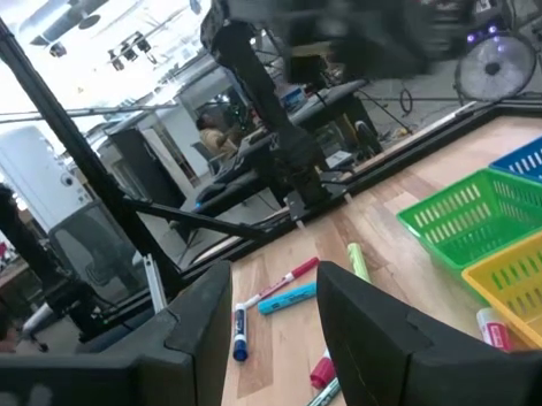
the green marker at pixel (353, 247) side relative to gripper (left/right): Right
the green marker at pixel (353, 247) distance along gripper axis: 36.8 centimetres
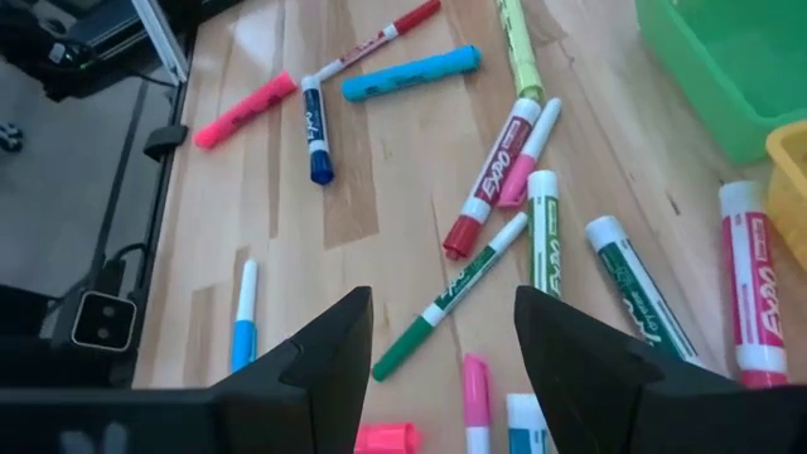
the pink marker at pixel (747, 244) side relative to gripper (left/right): Right
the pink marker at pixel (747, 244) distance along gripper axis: 8.3 centimetres
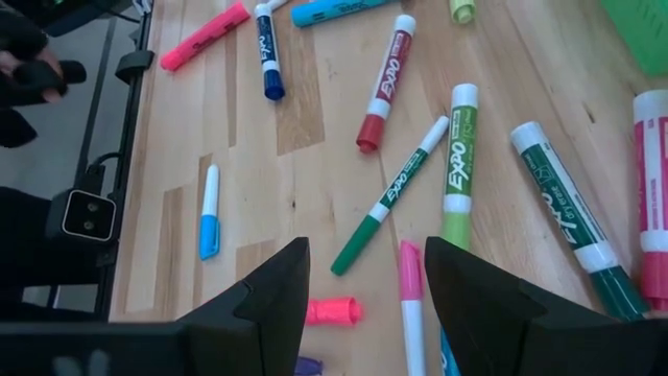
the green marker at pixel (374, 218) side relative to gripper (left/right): Right
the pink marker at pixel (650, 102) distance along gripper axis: 9.8 centimetres
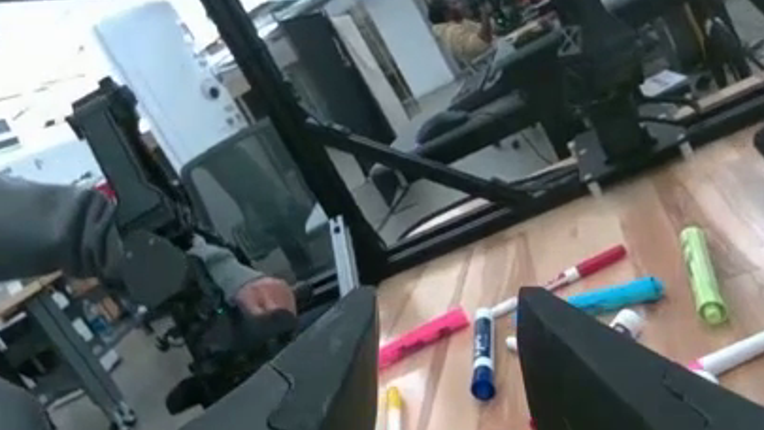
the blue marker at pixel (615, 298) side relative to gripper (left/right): Right
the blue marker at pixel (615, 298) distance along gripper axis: 31.9 centimetres
